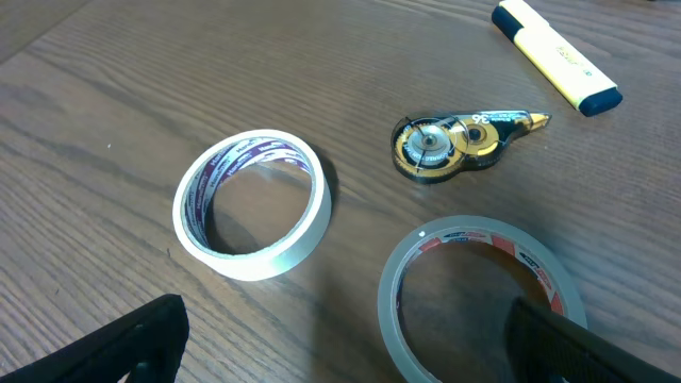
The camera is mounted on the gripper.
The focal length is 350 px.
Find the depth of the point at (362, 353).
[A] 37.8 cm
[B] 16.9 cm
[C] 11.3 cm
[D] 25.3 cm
B

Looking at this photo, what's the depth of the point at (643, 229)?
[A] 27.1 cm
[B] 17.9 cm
B

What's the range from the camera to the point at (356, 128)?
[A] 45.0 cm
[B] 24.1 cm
B

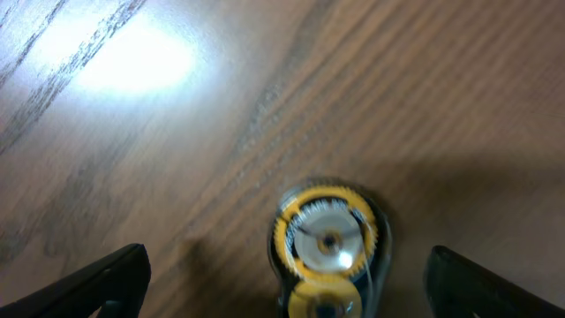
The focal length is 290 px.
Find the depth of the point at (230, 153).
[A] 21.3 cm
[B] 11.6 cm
B

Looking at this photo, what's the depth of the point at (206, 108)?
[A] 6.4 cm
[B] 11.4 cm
B

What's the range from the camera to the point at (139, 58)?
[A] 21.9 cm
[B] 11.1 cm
B

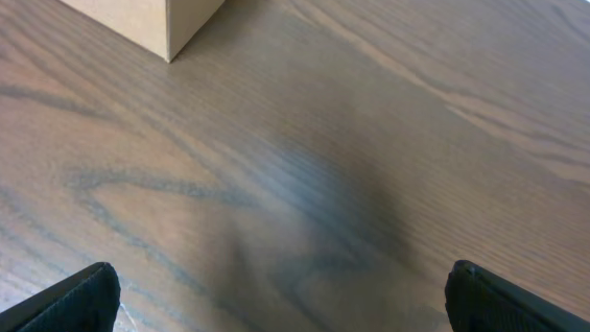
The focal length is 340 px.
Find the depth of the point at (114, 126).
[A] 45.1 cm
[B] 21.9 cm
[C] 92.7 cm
B

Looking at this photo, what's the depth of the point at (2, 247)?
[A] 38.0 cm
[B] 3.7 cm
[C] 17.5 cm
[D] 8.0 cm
C

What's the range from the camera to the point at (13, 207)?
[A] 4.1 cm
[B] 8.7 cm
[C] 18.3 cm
C

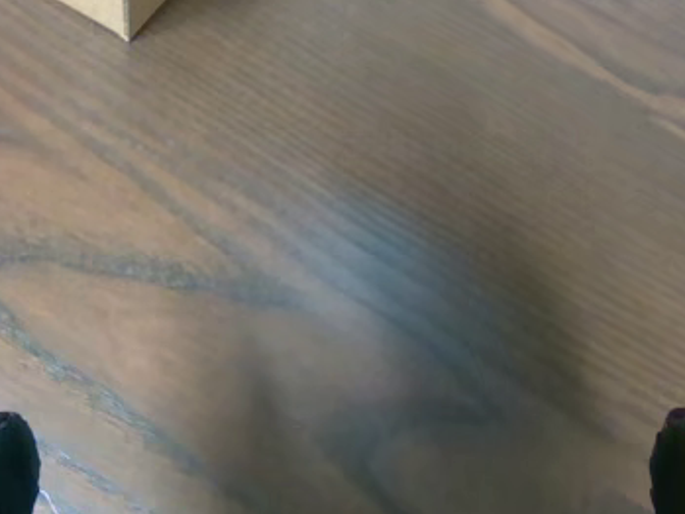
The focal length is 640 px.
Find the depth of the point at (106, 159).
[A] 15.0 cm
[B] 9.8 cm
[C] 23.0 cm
C

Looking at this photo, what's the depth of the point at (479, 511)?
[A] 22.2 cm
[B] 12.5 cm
A

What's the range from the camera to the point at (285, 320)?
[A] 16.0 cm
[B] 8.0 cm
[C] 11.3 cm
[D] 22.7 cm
D

